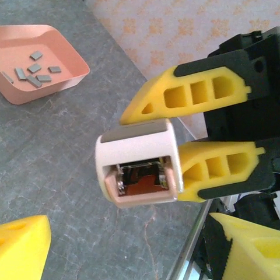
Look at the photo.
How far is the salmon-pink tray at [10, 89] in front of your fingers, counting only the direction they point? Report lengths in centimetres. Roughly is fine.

about 27 cm

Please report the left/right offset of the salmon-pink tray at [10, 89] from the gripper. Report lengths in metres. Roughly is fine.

left: 0.18 m

